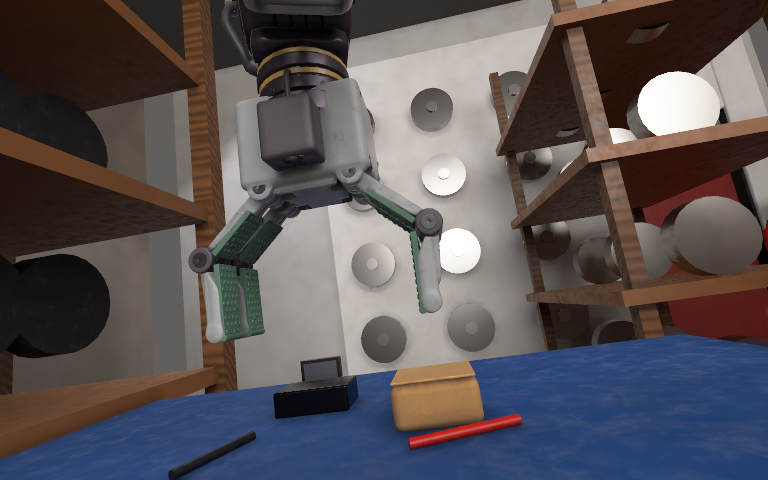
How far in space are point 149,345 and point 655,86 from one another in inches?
189.74

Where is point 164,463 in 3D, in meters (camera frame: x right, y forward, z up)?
(-0.380, 0.641, -0.387)

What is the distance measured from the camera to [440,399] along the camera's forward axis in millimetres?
609

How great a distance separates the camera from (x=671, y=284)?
143.6 centimetres

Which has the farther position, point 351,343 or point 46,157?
point 351,343

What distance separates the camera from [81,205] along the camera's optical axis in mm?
1341

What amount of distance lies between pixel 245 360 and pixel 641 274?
3.492m

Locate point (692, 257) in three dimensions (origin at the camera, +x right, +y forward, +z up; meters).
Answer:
(1.314, 1.577, -0.075)

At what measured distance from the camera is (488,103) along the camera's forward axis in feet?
12.149

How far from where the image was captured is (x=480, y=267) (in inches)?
136.75

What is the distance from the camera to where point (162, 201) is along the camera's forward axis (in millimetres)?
1481

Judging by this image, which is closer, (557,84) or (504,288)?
(557,84)

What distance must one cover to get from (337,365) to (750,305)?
3.945 m

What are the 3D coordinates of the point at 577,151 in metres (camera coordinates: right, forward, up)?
(1.837, 3.514, 0.840)

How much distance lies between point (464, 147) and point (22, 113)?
3.160 metres

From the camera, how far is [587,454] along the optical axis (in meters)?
0.453

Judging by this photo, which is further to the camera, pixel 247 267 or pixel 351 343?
pixel 351 343

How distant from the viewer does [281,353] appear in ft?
12.162

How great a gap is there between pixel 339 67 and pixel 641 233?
245.6cm

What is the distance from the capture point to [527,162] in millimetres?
3430

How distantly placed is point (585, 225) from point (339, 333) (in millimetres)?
2537

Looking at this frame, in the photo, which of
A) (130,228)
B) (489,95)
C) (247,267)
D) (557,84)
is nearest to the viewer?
(247,267)

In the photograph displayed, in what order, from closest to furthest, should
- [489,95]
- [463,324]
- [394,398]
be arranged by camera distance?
[394,398]
[463,324]
[489,95]
